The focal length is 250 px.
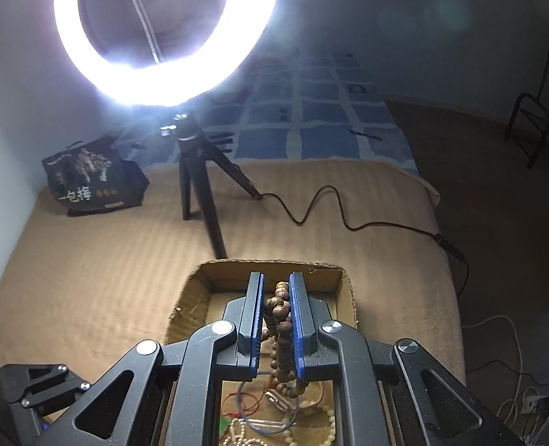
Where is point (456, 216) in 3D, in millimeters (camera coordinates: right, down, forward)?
(678, -19, 738)

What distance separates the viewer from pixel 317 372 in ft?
0.217

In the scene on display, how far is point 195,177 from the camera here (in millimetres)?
274

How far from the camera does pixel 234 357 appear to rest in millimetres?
70

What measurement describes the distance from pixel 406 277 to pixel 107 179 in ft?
1.683

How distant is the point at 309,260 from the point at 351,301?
110mm

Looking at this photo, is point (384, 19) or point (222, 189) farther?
point (384, 19)

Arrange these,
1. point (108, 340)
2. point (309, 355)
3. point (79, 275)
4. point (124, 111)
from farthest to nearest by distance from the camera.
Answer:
point (124, 111) → point (79, 275) → point (108, 340) → point (309, 355)

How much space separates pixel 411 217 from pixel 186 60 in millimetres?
366

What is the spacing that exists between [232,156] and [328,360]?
485 millimetres

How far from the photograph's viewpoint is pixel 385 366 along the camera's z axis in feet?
0.202

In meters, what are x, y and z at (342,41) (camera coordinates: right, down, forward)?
(0.378, -1.014, 1.070)

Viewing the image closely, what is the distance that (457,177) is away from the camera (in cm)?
85.6

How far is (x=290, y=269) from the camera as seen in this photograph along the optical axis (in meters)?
0.256

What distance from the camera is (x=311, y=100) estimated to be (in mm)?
660

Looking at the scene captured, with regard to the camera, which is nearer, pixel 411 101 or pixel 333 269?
pixel 333 269

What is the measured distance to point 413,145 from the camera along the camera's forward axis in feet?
3.339

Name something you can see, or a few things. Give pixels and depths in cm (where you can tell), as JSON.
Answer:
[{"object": "box", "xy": [345, 282], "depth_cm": 23.7}, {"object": "brown wooden bead necklace", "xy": [279, 334]}]
